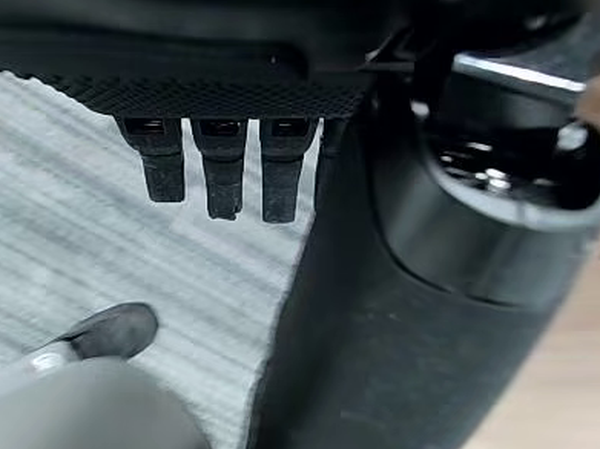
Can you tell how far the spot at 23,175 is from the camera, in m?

0.567

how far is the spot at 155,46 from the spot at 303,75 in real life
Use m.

0.022

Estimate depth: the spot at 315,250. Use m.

0.073

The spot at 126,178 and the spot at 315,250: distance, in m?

0.593

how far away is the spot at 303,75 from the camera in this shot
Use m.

0.071

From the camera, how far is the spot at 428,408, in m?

0.073

